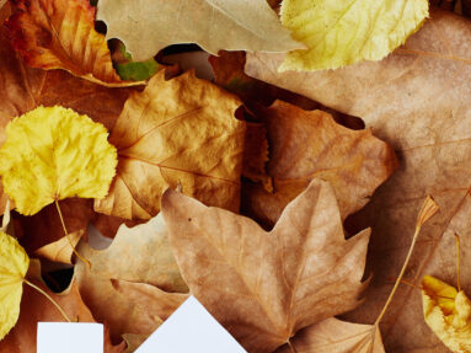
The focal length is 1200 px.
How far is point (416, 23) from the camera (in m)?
0.522
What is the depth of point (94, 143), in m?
0.547
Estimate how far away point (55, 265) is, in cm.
55.9
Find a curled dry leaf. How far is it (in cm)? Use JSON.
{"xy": [268, 265], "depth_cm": 53.1}
